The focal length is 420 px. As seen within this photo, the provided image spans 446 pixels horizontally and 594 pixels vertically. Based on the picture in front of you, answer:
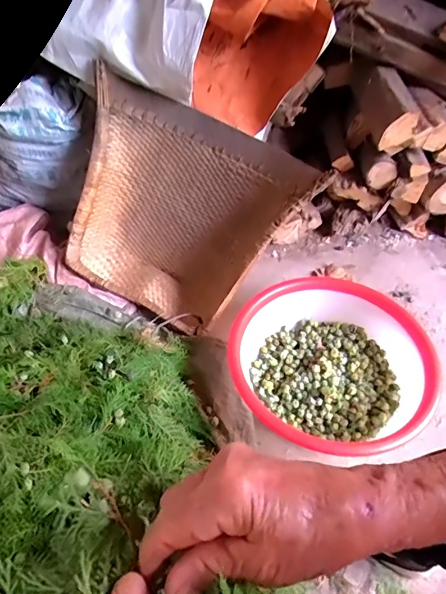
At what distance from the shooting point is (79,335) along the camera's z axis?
2.611ft

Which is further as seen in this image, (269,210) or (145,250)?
(145,250)

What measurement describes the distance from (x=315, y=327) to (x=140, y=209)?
0.46m

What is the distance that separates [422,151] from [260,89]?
38.5cm

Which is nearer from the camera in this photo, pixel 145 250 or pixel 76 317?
pixel 76 317

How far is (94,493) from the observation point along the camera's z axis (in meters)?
0.24

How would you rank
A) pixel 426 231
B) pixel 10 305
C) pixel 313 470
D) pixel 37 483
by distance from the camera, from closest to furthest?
1. pixel 313 470
2. pixel 37 483
3. pixel 10 305
4. pixel 426 231

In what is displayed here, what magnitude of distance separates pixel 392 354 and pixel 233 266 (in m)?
0.36

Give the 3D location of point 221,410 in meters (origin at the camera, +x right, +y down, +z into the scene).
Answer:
(-0.004, 0.205, 0.761)

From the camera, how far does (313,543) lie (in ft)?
0.64

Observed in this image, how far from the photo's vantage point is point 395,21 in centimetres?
91.7

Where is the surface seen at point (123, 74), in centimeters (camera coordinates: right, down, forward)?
(-19.2, -42.9, 81.4)

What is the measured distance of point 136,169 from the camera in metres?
0.91

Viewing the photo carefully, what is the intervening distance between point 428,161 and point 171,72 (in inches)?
23.83

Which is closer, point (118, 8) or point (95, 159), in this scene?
point (118, 8)

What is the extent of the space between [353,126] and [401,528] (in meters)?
1.01

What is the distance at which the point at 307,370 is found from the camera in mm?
794

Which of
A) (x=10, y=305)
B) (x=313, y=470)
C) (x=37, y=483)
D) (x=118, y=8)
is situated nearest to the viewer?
(x=313, y=470)

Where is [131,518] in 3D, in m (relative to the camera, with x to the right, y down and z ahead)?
(-0.052, 0.127, 0.242)

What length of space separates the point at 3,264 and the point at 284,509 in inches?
32.46

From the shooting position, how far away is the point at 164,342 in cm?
80.7

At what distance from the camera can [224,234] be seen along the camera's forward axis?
2.948 feet

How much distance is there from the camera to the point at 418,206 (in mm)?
1022
